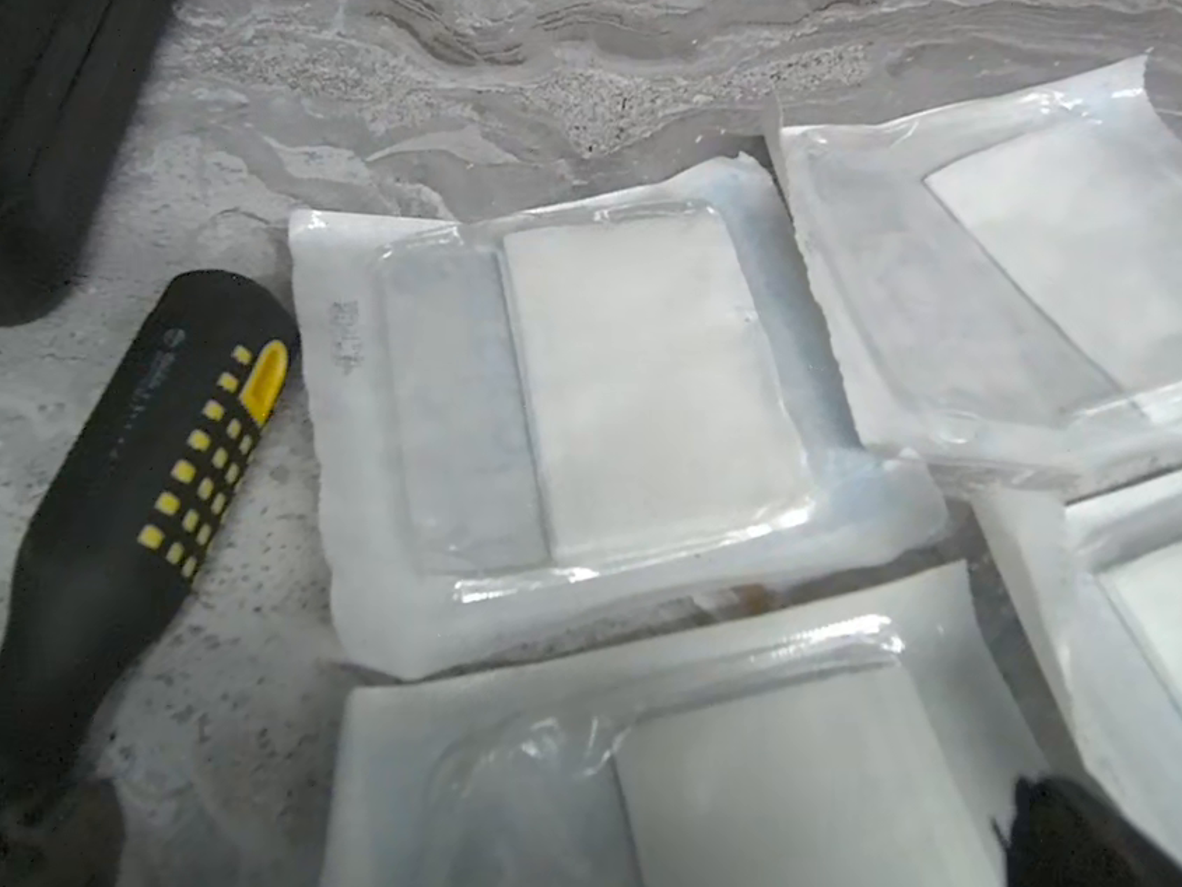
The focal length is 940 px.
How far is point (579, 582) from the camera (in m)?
0.165
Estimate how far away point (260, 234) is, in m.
0.226
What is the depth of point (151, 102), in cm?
25.6
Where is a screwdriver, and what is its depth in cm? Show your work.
Position in the image: (140, 490)
Opposite edges: (27, 531), (180, 607)
Size in pixels = √((180 - 27)² + (607 - 531)²) = 171 px
True size ≈ 2.7 cm
Distance = focal length × true size / size in pixels = 940 × 2.7 / 171 = 14.8 cm
